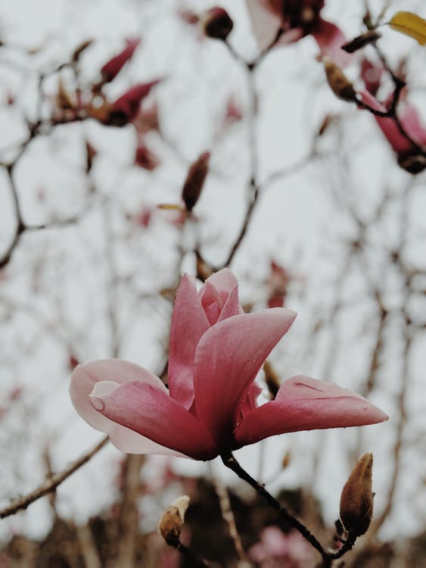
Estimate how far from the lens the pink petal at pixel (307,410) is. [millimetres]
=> About 379 mm.
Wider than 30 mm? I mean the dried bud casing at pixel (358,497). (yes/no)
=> No
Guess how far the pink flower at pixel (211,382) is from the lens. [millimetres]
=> The camera is 387 mm from the pink flower at pixel (211,382).
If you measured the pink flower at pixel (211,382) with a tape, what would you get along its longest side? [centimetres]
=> Around 13.0 cm long.
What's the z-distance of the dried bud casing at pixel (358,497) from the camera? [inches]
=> It's about 15.6 in away.
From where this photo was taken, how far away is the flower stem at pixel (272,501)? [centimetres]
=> Maybe 41.1 cm.
